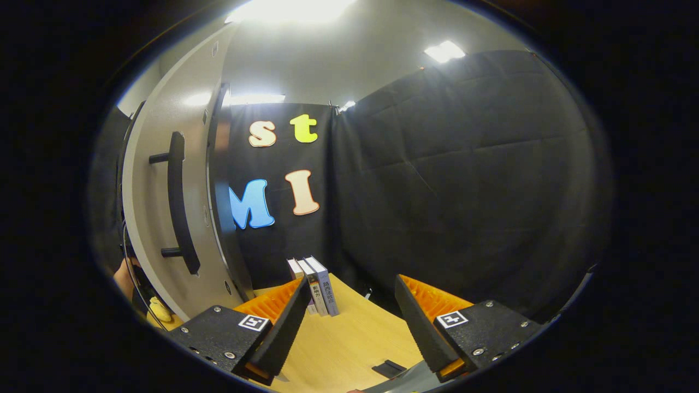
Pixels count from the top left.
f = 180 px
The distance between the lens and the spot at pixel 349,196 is 1.030 m.
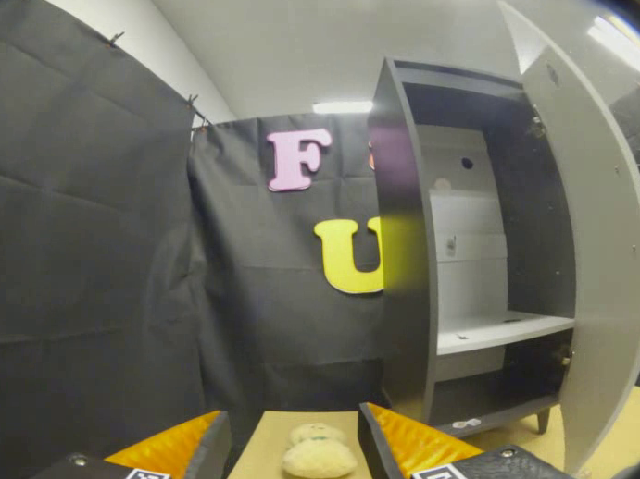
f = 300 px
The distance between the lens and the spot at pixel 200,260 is 0.250 m.
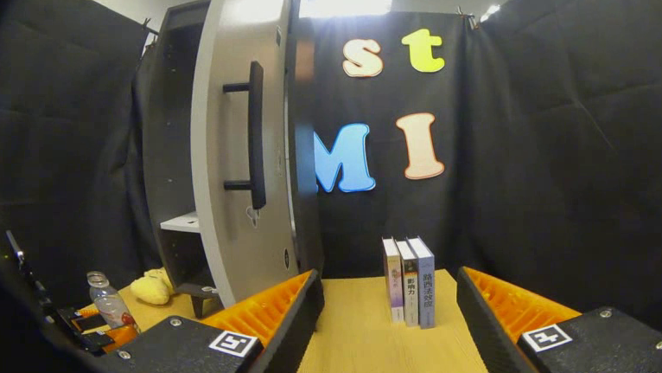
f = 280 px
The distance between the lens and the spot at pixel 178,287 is 0.623 m.
